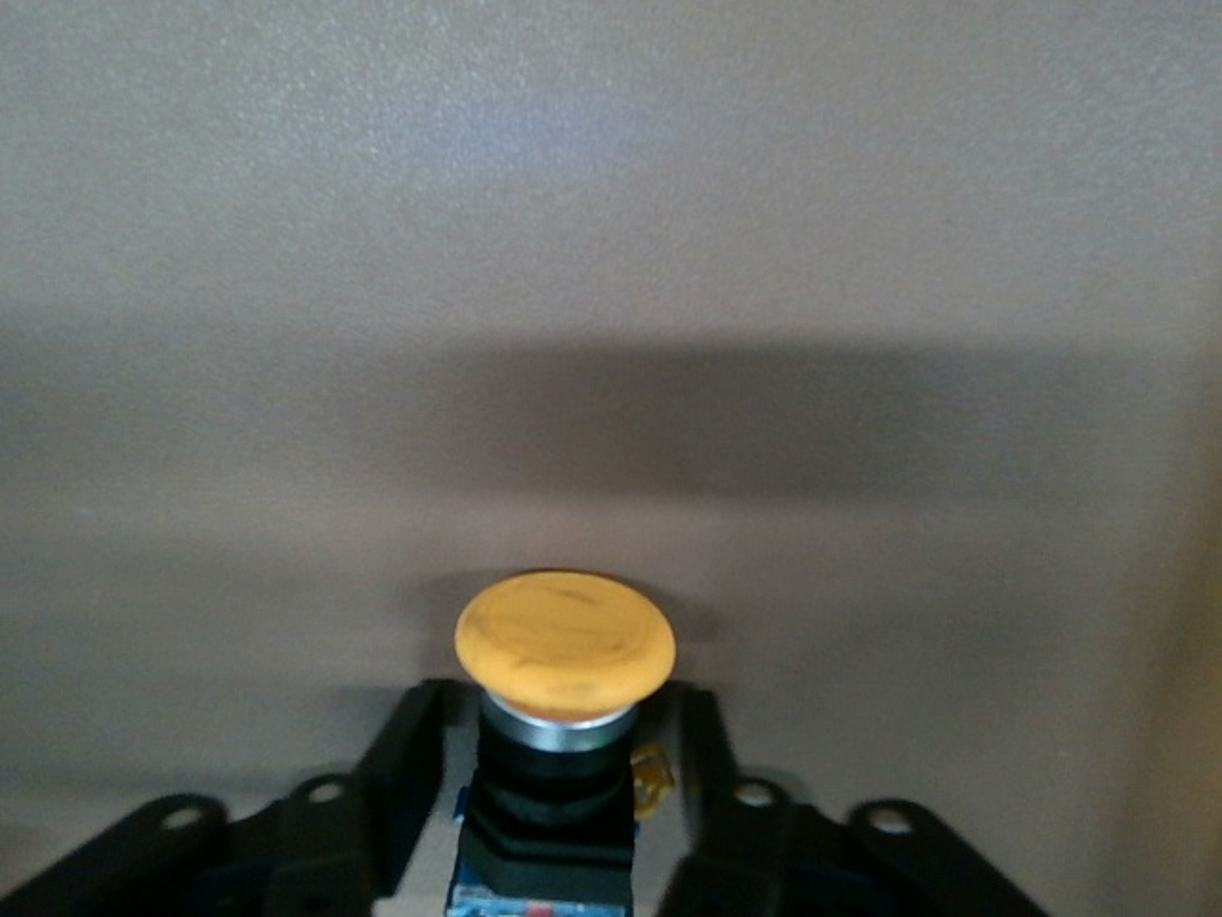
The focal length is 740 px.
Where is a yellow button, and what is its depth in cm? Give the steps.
Position in the image: (569, 648)
Edge pixels: (455, 646), (674, 646)
Apparent size = 674 - 455 = 219 px
Actual size ~ 3.8 cm
Distance from the camera = focal length * actual size / apparent size = 740 * 3.8 / 219 = 12.8 cm
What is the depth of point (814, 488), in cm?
14.1
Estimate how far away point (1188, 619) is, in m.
0.148
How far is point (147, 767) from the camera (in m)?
0.156
